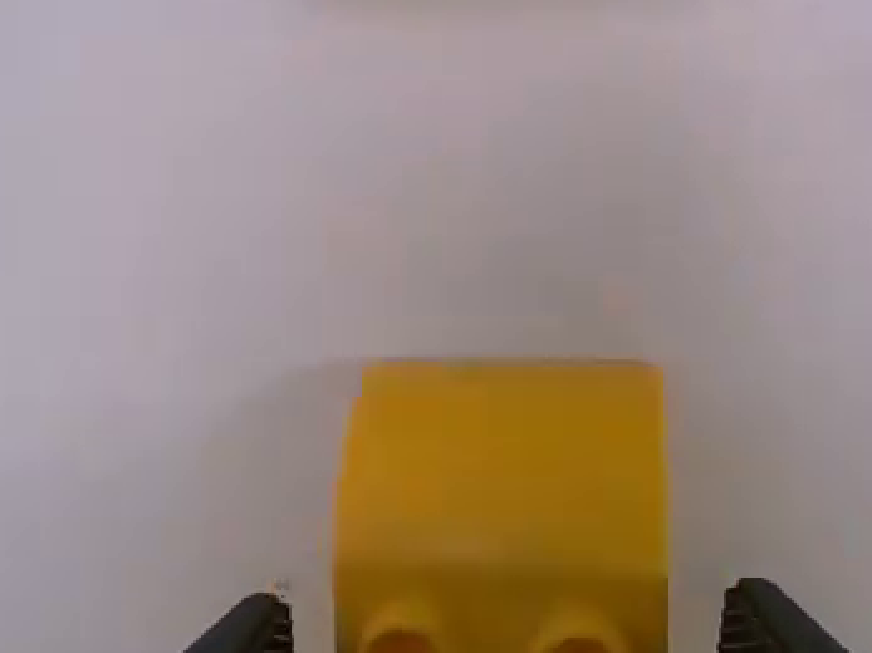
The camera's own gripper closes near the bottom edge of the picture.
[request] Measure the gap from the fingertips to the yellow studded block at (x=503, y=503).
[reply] 1.6 cm.
